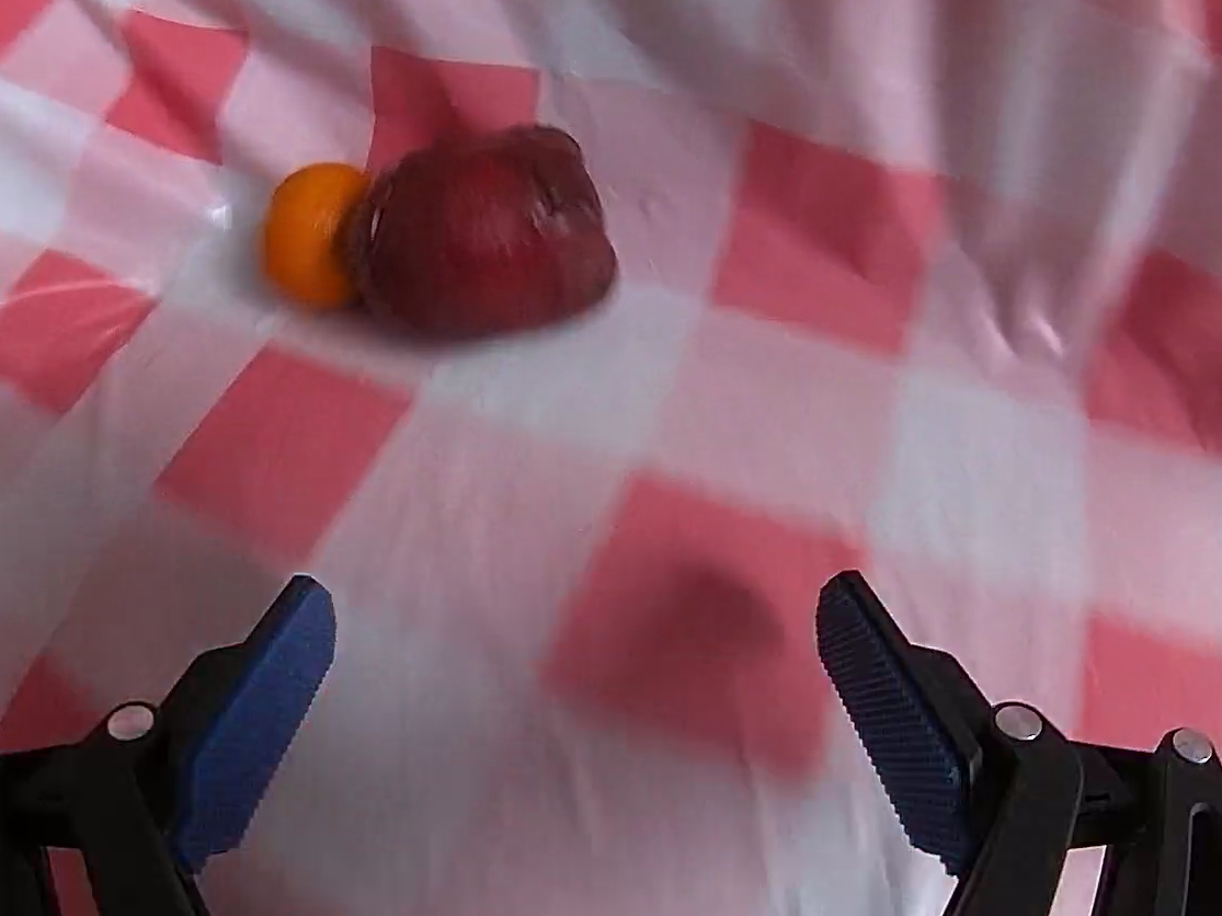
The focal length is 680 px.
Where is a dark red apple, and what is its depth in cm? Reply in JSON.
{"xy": [479, 233], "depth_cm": 13.8}
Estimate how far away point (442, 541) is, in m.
0.141
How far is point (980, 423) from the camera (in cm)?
15.4
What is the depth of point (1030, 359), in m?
0.157
